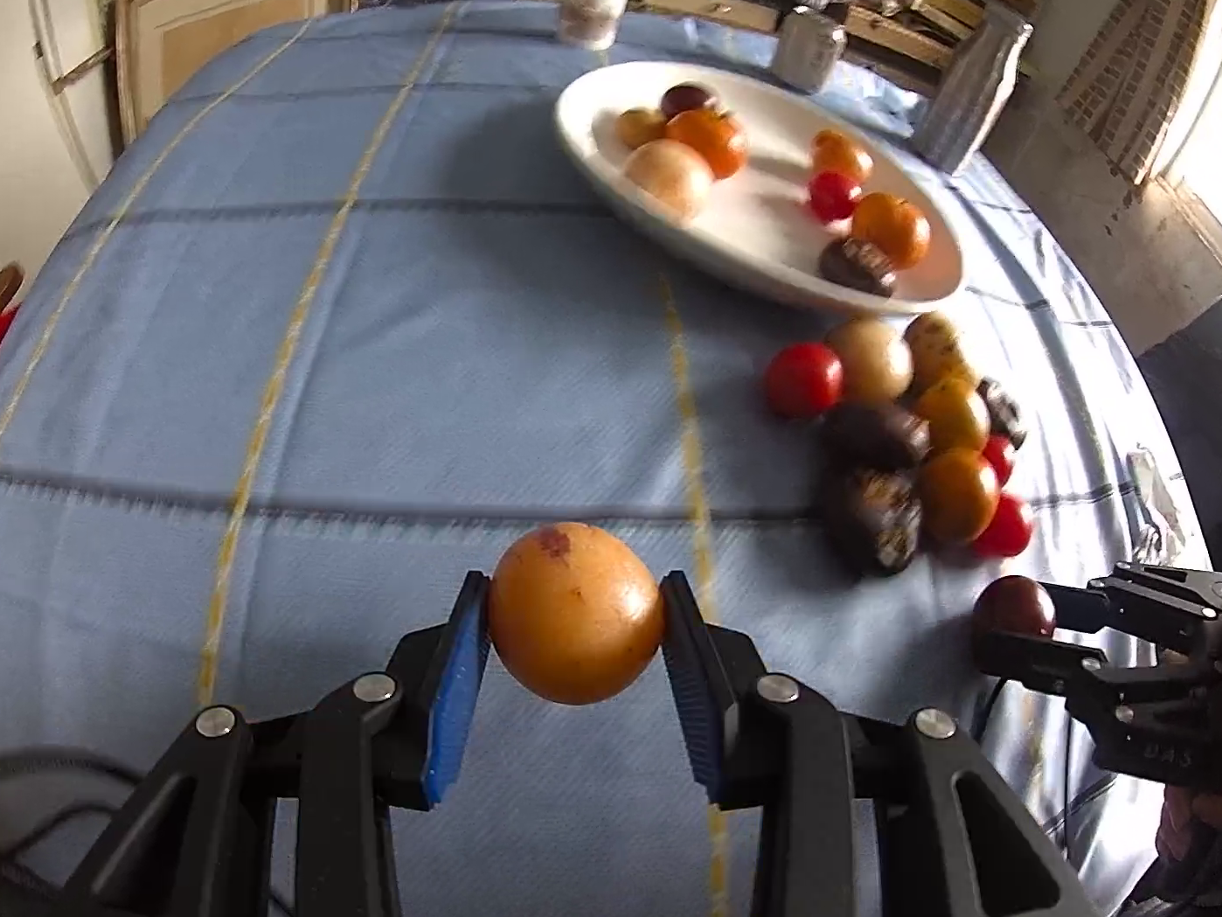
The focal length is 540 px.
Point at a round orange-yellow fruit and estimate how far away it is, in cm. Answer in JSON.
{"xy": [573, 602], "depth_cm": 10.2}
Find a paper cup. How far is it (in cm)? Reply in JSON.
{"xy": [598, 18], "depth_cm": 36.9}
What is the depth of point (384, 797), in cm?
6.2
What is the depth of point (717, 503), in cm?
18.3
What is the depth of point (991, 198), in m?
0.400
